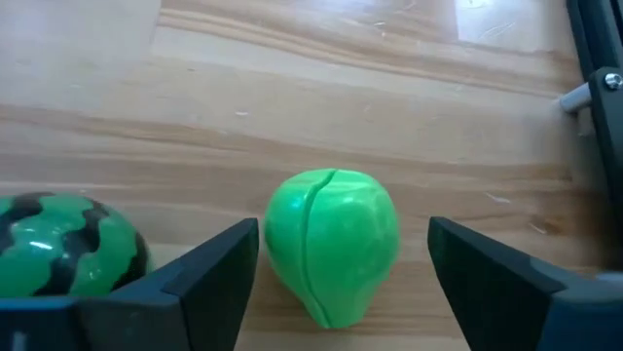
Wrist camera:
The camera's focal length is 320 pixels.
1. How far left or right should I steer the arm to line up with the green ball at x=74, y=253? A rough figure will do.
8 centimeters left or so.
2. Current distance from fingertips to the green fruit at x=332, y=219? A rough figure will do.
That's about 1 centimeter.
